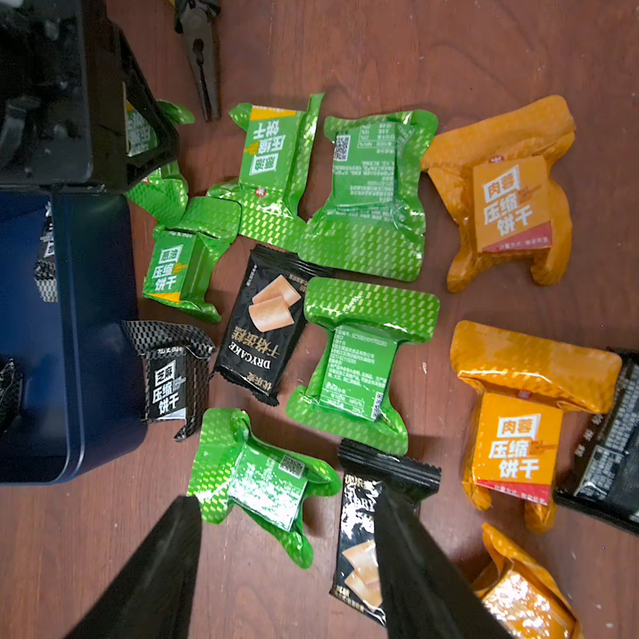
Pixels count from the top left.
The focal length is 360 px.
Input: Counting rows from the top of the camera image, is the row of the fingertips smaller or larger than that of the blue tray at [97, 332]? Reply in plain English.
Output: The row number is larger for the fingertips.
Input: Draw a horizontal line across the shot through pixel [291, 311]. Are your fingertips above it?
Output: No.
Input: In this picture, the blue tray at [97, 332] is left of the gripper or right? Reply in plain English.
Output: The side of the gripper that the blue tray at [97, 332] is on is the left.
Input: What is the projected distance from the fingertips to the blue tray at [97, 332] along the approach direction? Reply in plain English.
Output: For the fingertips to be even with the blue tray at [97, 332], the arm must advance 131 millimeters.
